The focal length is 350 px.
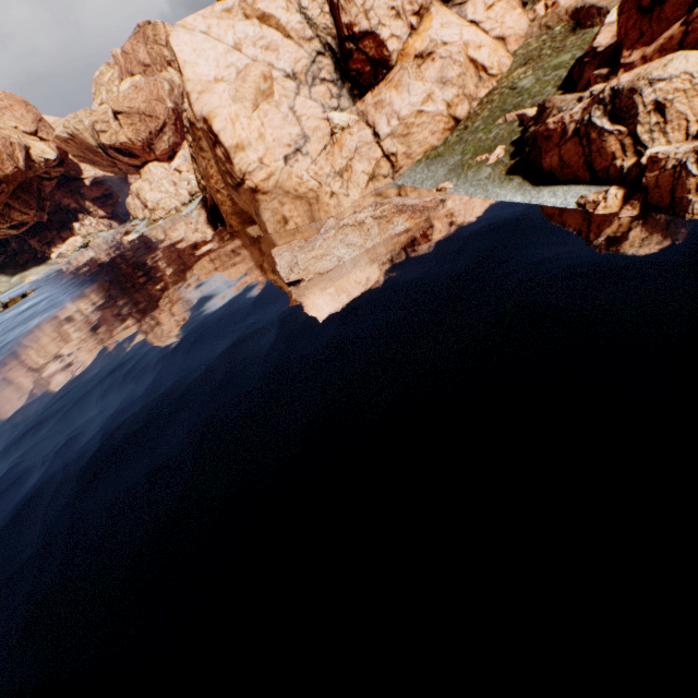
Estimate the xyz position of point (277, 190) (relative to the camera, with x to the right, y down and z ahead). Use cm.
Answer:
(-702, -1559, 3428)

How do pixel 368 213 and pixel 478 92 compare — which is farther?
pixel 478 92

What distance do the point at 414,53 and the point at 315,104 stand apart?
11.5 m

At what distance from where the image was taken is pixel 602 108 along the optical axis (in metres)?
17.4

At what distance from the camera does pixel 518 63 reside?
33.1m

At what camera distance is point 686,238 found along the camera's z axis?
1341 cm

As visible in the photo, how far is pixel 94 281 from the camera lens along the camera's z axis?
5447cm

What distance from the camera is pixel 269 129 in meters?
37.1

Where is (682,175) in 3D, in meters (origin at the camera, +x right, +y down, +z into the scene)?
(13.48, -7.04, 14.12)

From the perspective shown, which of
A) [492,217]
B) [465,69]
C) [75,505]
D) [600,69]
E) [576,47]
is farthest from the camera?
[465,69]

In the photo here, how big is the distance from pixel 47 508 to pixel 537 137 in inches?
1268

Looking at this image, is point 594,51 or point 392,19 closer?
point 594,51

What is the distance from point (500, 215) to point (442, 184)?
8.76m

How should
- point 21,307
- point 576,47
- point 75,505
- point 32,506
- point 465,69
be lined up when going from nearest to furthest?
1. point 75,505
2. point 32,506
3. point 576,47
4. point 465,69
5. point 21,307

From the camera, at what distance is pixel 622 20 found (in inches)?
784

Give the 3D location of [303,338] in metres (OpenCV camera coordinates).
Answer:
(-2.38, -0.55, 18.38)

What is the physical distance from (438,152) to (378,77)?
14.6m

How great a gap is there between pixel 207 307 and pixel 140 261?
34.8 metres

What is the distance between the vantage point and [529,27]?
117 ft

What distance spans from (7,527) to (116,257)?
6247cm

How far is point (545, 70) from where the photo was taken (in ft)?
94.6

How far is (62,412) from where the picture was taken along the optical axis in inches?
885
